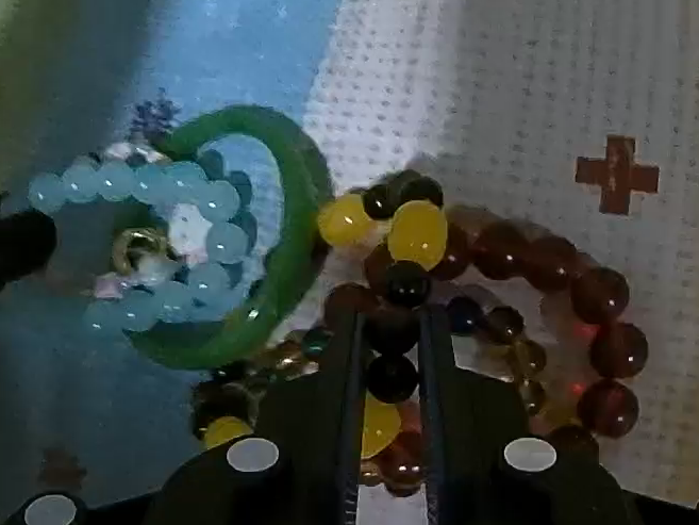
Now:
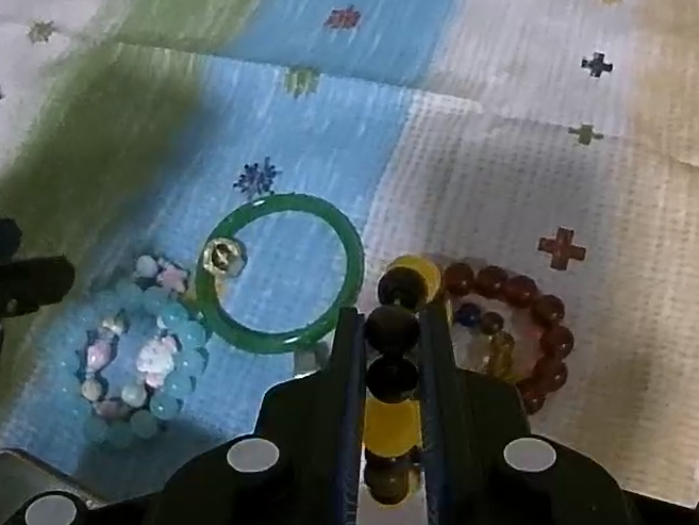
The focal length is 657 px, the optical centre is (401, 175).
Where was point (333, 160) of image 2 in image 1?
[245, 74]
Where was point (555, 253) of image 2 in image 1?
[607, 185]
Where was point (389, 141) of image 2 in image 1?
[322, 27]
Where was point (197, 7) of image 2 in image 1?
out of view
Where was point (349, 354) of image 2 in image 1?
on the gripper
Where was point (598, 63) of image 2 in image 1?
out of view
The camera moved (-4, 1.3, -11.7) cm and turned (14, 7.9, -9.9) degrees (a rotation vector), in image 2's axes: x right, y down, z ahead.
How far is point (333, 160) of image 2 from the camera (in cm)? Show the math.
Same point in image 1: (245, 74)
Lens distortion: small
Without the rotation = (245, 74) rotated by (-14, -7.9, 9.9) degrees = (155, 200)
Shift in x = 155 - 333 = -178 px
Pixels from centre = 155 - 401 = -246 px
Depth = (focal length * move right - pixels from centre * move ahead) / shift = (657 * (-4) - (-246) * (-11.7)) / (-178) = (-2628 - 2878.2) / (-178) = -5506.2 / (-178) = 30.9 cm
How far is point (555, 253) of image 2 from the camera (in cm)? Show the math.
Same point in image 1: (607, 185)
Lens distortion: too large to triangulate
Estimated depth ≈ 27.0 cm
